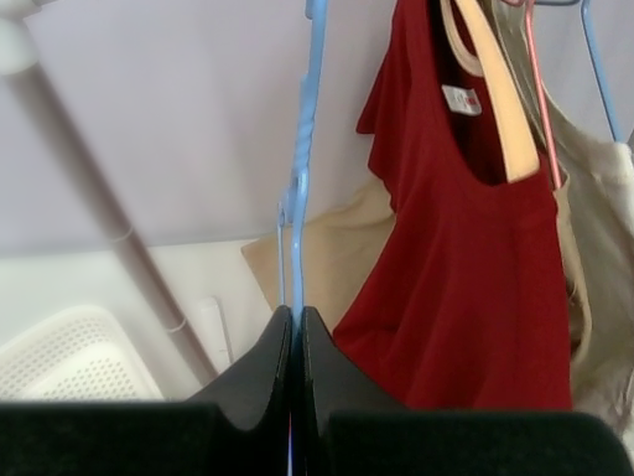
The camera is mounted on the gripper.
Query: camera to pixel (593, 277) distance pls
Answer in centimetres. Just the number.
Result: 31.5
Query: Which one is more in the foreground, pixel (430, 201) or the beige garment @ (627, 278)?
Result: beige garment @ (627, 278)
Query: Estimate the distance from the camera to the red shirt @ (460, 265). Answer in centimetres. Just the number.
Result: 32.0
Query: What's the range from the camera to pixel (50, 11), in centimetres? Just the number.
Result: 54.6
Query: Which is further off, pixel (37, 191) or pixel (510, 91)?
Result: pixel (37, 191)
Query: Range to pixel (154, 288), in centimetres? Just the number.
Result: 38.7
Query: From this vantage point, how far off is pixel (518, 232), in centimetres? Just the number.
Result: 23.7
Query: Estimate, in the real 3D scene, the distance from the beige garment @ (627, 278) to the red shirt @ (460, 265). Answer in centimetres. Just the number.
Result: 9.6
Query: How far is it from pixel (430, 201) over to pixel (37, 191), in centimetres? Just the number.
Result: 65.7
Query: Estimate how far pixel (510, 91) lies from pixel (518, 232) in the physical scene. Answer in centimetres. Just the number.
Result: 7.7
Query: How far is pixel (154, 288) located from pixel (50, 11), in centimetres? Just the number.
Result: 37.8
